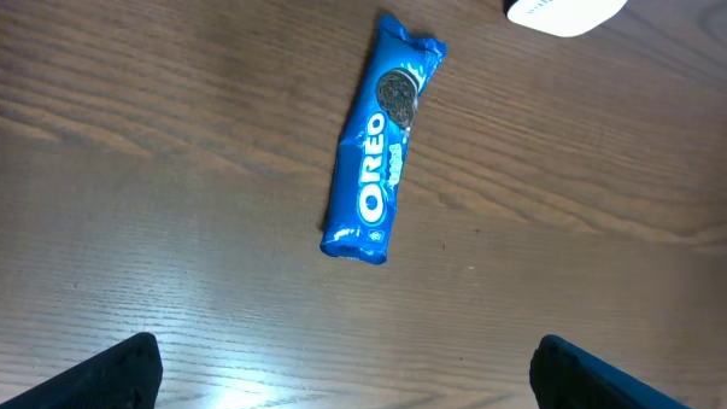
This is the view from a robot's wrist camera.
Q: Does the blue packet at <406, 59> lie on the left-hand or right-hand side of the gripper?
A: right
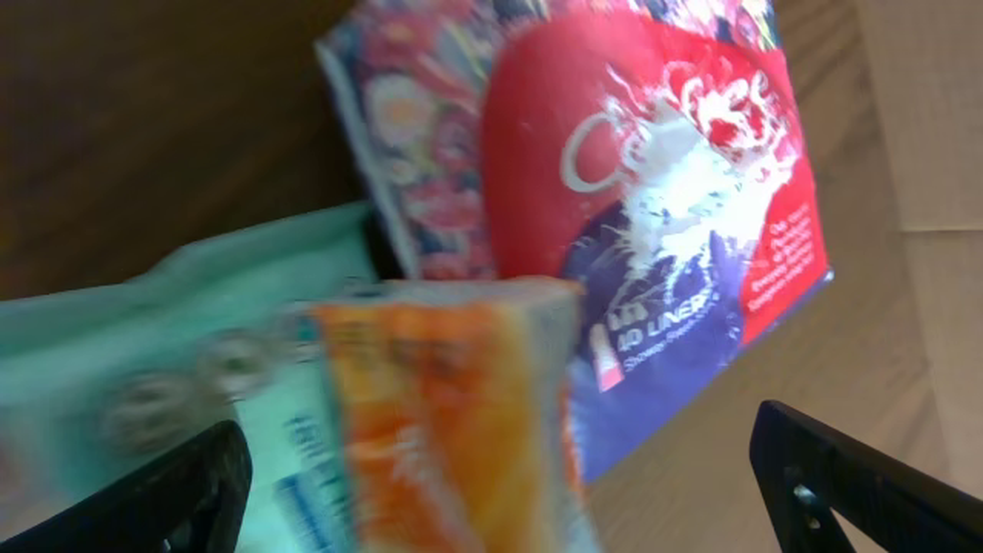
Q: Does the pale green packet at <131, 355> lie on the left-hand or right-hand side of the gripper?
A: left
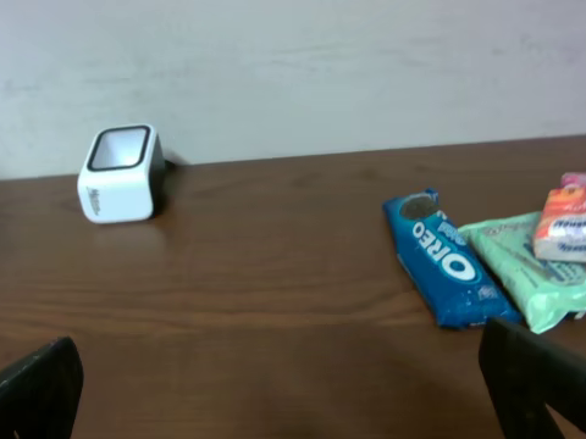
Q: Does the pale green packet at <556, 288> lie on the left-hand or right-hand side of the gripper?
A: right
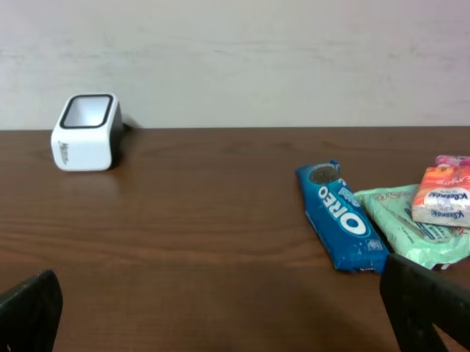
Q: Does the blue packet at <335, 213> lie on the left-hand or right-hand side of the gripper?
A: right
